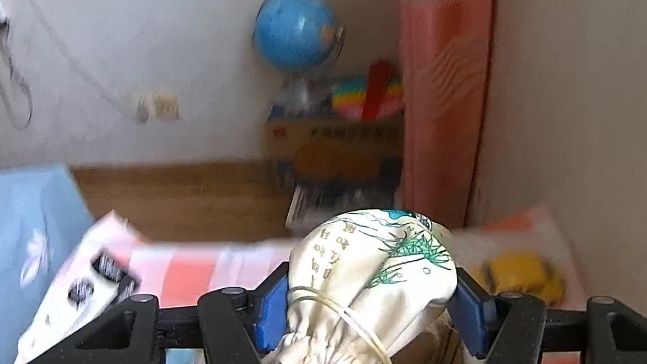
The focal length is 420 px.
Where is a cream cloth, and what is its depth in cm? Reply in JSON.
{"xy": [370, 277], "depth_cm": 13.2}
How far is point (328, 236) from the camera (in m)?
0.143
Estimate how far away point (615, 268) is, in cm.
30.3
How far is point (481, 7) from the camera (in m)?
0.626
